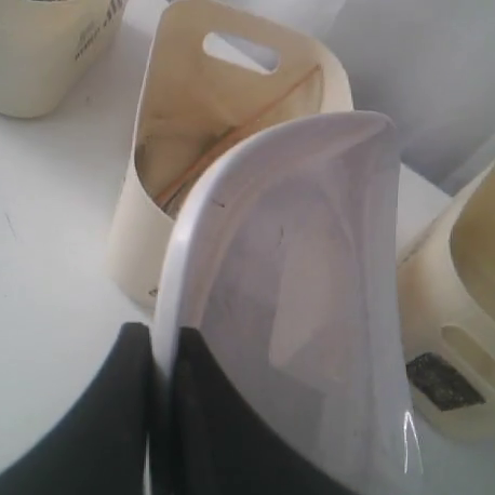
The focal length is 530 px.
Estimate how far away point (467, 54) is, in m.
0.626
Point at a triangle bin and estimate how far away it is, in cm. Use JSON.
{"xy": [227, 87], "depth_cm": 54.1}
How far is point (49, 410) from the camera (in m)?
0.403
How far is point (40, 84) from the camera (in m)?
0.487
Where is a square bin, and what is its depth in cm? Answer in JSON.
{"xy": [465, 324], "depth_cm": 42.3}
